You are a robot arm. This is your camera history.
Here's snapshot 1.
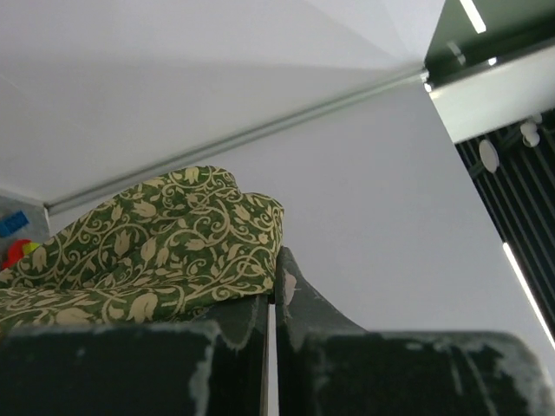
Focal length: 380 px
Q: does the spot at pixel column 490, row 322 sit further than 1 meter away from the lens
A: no
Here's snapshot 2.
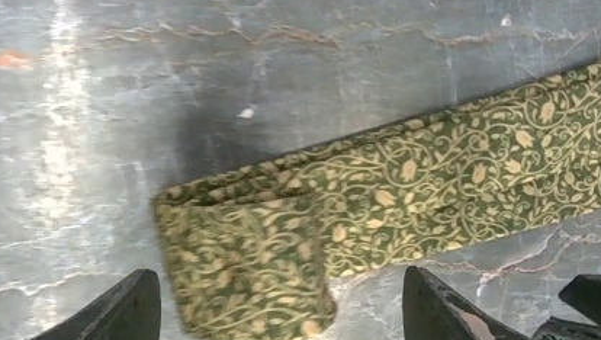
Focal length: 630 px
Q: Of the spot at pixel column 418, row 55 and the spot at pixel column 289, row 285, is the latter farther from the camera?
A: no
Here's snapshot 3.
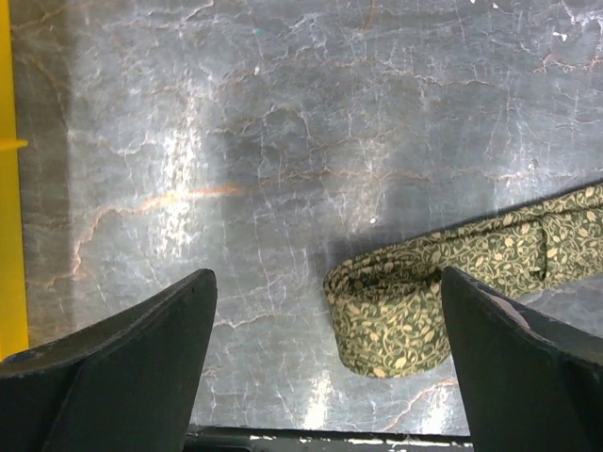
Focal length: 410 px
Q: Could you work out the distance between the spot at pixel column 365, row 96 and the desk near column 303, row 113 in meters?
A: ~0.035 meters
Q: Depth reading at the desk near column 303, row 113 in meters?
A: ~0.222 meters
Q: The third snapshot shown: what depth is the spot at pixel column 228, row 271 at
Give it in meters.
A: ~0.246 meters
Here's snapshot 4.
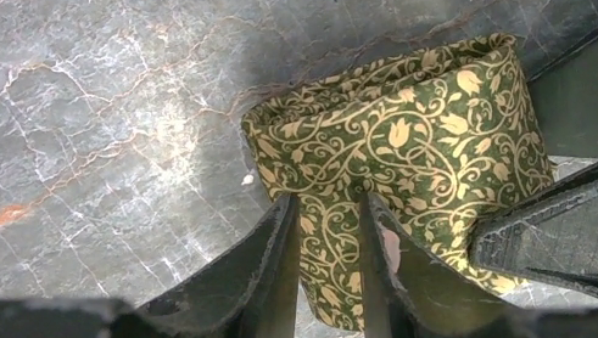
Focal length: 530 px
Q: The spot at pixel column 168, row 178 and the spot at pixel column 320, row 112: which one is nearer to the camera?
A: the spot at pixel column 320, row 112
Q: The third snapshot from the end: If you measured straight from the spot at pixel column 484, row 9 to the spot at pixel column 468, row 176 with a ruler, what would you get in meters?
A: ~0.064 meters
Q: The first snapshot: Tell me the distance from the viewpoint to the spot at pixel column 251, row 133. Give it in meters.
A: ~0.871 meters
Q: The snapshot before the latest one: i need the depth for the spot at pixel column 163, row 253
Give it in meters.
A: ~0.239 meters
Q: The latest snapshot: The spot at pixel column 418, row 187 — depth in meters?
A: ~0.142 meters
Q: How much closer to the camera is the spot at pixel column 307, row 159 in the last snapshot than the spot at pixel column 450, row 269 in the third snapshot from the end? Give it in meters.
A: 0.117 meters
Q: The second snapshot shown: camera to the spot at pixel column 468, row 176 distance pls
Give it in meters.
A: ~0.242 meters
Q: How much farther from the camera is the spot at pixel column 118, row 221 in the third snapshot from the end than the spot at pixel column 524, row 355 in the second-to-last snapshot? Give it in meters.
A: 0.154 meters
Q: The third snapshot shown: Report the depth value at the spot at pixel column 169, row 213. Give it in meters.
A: ~0.232 meters
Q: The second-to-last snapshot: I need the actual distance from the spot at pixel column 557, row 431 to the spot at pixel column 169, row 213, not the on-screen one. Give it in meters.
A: ~0.206 meters
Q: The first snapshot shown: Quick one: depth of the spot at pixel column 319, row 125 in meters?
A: ~0.867 meters
